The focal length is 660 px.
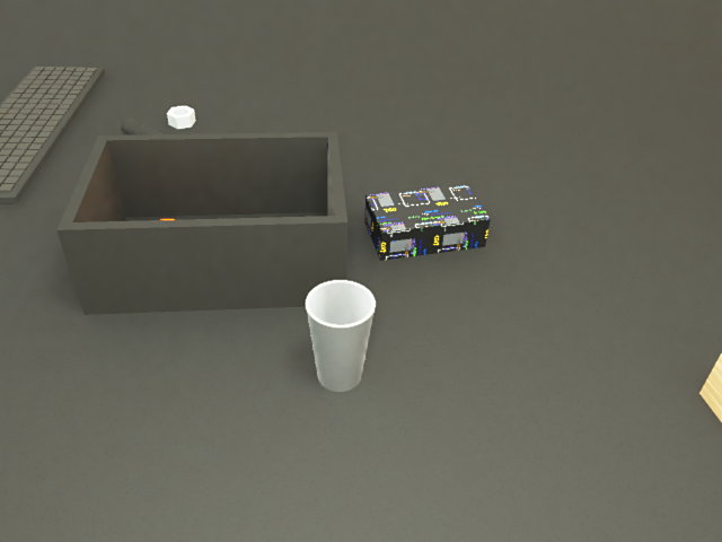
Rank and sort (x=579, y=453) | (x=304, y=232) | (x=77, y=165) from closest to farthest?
(x=579, y=453) → (x=304, y=232) → (x=77, y=165)

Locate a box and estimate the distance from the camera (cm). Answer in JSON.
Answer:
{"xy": [425, 221], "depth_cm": 83.9}

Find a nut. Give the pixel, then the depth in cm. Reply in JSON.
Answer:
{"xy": [181, 116], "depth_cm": 109.0}

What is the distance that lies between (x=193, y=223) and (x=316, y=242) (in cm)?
13.1

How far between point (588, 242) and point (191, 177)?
535 mm

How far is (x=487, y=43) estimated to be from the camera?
143.1cm

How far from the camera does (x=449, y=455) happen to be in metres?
0.629

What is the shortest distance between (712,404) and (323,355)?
0.401 meters

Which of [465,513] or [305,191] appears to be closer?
[465,513]

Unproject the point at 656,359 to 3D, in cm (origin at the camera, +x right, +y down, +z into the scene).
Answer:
(32.5, 9.8, 73.2)

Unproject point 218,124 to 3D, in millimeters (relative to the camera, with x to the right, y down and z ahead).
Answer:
(-240, -245, 1116)

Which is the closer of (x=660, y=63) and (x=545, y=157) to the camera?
(x=545, y=157)

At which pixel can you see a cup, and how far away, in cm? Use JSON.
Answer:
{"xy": [340, 341], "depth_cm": 62.6}

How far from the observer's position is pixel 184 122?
1098 millimetres

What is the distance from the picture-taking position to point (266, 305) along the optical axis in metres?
0.775

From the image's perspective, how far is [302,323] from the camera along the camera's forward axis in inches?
29.90

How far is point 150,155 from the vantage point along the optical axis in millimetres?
845

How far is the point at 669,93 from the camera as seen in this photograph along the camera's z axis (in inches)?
49.77

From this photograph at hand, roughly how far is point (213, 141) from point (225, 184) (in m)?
0.064

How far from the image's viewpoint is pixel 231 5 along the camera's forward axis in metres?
1.569
